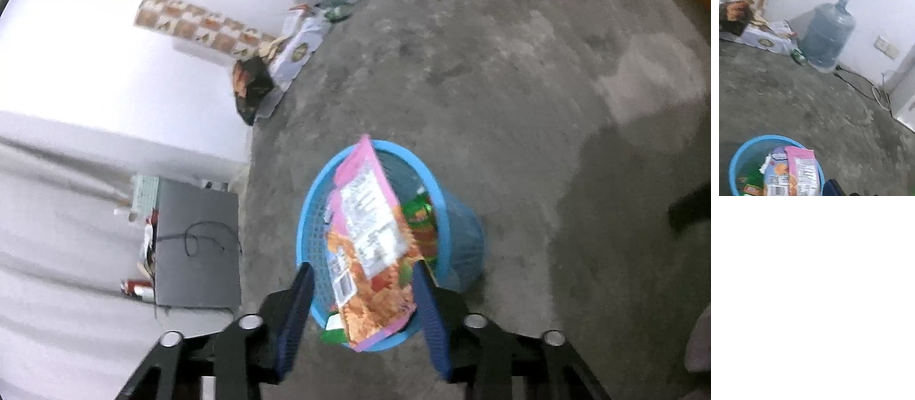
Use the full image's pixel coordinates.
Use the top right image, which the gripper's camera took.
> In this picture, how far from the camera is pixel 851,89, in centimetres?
138.6 centimetres
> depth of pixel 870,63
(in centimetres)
150.4 centimetres
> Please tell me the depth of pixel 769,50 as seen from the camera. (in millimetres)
1269 millimetres
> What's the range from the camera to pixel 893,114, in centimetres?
140.9 centimetres
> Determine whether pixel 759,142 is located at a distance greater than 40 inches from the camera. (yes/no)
no
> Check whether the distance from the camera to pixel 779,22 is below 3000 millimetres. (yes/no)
yes
